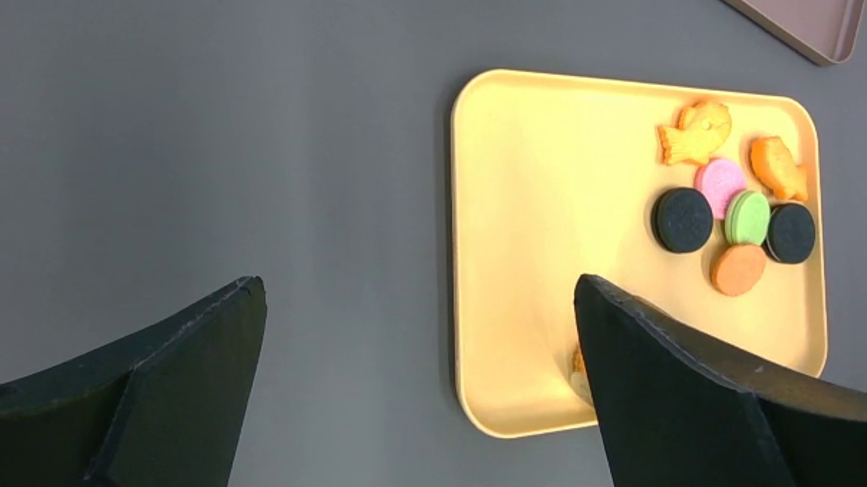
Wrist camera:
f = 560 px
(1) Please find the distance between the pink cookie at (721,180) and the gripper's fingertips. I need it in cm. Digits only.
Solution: 33.6
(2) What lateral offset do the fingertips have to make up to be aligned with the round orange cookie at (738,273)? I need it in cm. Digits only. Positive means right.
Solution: 22.8
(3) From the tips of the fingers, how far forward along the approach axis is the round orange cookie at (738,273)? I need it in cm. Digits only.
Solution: 14.6
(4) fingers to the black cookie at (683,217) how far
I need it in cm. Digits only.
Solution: 29.5
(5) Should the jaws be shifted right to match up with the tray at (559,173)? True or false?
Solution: true
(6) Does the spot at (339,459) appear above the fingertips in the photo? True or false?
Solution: false
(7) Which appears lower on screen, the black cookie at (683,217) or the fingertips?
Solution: the fingertips
